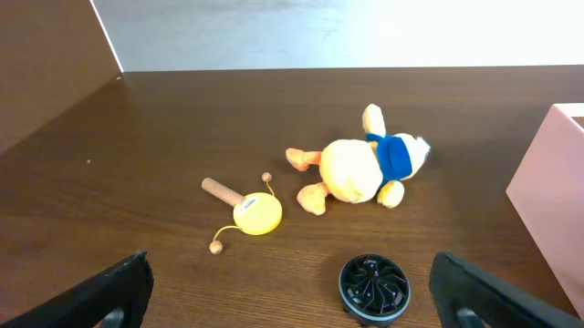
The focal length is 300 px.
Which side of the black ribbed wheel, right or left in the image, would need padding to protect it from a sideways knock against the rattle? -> left
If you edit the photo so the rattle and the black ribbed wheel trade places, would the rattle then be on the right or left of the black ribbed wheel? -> right
